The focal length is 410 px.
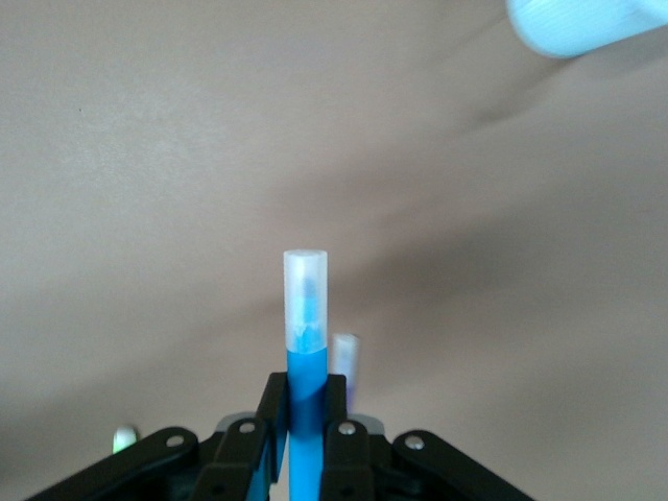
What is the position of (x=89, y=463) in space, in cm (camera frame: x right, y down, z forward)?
(-19.6, 16.8, 31.7)

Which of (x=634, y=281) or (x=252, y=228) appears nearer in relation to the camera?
(x=252, y=228)

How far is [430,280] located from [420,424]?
0.396 feet

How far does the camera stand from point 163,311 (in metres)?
0.289

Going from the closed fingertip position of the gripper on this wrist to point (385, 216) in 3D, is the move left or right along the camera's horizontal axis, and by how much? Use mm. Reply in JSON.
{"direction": "right", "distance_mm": 45}

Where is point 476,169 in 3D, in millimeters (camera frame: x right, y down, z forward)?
(95, -56, 275)

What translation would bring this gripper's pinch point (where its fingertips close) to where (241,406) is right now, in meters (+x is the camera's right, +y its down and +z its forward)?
(-0.062, 0.059, 0.147)

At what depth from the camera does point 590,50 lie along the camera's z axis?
0.259m

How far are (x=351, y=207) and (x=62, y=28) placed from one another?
20.8 cm

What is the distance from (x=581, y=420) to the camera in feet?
1.077

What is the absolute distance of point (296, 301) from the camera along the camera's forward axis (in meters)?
0.143

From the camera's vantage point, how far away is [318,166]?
270 millimetres

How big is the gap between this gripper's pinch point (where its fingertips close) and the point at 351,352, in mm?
135

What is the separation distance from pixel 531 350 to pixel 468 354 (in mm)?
50

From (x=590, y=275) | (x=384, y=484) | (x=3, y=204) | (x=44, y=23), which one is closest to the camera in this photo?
(x=384, y=484)

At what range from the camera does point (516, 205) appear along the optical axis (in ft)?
0.928

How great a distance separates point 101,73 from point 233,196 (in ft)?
0.359

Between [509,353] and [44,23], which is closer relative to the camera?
[44,23]

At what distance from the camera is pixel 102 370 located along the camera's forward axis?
29.8cm

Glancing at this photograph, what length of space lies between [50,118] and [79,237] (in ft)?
0.255

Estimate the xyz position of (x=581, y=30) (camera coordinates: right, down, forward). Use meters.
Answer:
(0.131, -0.118, 0.214)

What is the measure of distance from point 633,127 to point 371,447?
0.939 ft

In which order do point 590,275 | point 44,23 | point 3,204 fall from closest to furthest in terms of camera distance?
point 44,23
point 3,204
point 590,275

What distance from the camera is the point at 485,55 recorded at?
0.845 feet

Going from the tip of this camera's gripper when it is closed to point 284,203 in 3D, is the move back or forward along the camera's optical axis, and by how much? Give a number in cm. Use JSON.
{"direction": "forward", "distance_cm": 11.1}

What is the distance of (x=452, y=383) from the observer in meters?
0.315

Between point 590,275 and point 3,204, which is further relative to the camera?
point 590,275
